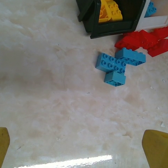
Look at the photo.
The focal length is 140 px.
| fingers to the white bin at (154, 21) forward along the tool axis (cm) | 30.5 |
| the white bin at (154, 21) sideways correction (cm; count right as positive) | +19.4 |
